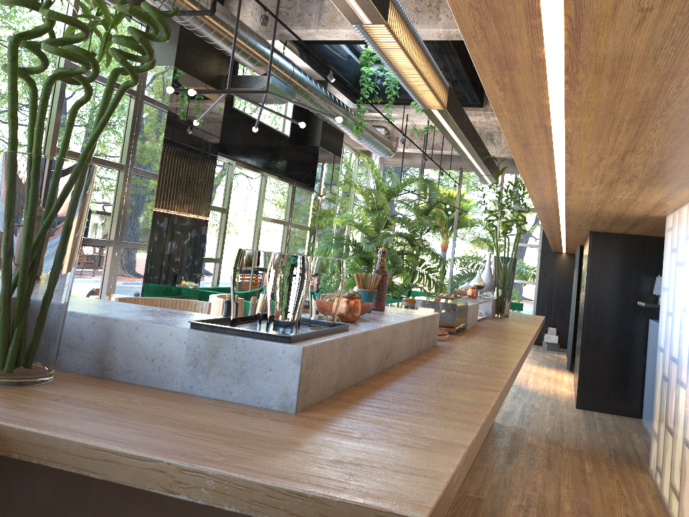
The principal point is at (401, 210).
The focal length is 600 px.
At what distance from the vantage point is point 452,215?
45.5 feet

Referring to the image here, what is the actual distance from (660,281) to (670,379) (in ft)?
7.55

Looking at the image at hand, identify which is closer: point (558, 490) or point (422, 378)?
point (422, 378)

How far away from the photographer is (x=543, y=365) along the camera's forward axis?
32.6ft

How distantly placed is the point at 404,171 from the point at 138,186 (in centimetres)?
843

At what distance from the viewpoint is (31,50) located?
1.50 meters

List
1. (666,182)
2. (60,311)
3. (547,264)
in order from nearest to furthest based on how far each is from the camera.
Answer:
(60,311)
(666,182)
(547,264)

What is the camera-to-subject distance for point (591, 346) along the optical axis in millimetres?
6799

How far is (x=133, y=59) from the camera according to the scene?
1415 millimetres

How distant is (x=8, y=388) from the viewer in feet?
4.30

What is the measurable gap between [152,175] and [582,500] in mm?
5105

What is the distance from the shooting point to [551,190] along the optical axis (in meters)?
4.15

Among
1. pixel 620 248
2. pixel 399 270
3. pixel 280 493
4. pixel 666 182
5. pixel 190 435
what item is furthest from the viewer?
pixel 399 270

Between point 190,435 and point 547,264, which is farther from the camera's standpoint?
point 547,264

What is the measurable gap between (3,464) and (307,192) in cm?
878

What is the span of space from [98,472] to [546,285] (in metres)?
12.5

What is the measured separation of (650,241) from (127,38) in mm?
6350

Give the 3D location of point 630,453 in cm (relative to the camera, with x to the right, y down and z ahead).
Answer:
(198, 210, 517)

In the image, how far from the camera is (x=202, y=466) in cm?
97

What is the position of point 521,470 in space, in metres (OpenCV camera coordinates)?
(0.88, 1.91, 4.39)

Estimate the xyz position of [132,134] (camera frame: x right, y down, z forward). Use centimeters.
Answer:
(-292, -82, 647)

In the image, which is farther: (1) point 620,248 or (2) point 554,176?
(1) point 620,248

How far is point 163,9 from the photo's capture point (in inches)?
217
